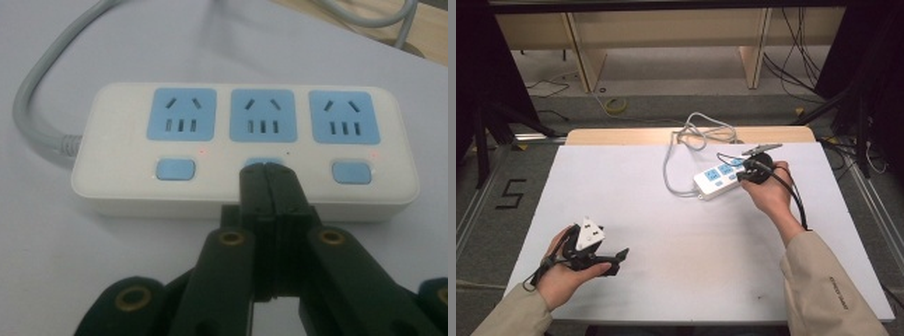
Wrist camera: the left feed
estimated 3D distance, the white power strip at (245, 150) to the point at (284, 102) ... 36 mm.
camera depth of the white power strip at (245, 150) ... 149 mm.
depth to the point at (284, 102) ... 161 mm.
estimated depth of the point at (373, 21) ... 247 mm.
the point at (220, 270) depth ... 62 mm.
